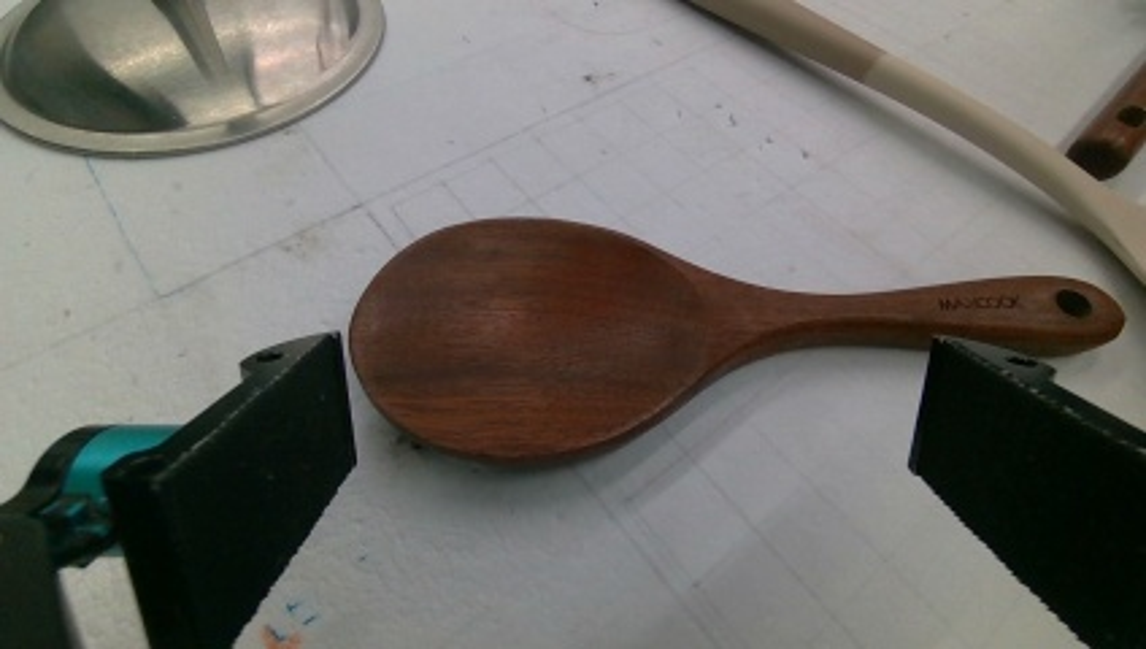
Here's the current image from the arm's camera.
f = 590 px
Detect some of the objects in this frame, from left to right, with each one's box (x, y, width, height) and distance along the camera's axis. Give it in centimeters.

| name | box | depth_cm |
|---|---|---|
| metal bowl | [0, 0, 384, 157] | 20.9 |
| brown wooden spoon | [349, 219, 775, 246] | 15.3 |
| beige utensil handle | [689, 0, 457, 284] | 19.0 |
| brown wooden handle | [741, 276, 383, 84] | 16.4 |

